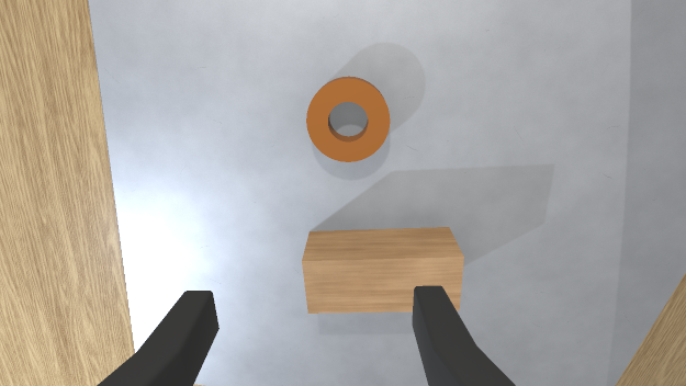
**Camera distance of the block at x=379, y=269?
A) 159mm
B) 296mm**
B)

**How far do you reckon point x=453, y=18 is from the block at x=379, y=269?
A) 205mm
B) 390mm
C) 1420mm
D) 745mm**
A)

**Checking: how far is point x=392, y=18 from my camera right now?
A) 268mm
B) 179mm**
A)

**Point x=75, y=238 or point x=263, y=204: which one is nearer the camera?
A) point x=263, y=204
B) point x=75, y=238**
A)

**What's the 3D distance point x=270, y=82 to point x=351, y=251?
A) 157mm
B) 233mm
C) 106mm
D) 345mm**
A)

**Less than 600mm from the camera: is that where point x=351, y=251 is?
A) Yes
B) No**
A)

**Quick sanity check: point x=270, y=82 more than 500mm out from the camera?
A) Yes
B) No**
B)

